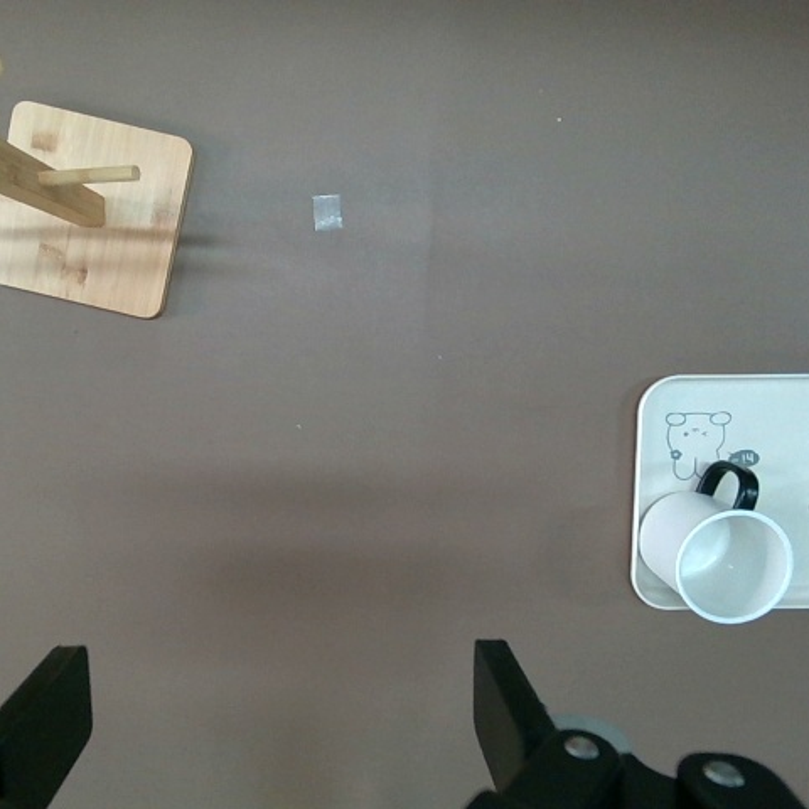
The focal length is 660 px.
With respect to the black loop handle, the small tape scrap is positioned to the left in the frame.
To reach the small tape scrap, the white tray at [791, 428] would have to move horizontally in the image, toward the left.
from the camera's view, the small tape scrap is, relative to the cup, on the left.
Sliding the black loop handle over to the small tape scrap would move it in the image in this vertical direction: up.
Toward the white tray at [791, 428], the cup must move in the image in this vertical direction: up.
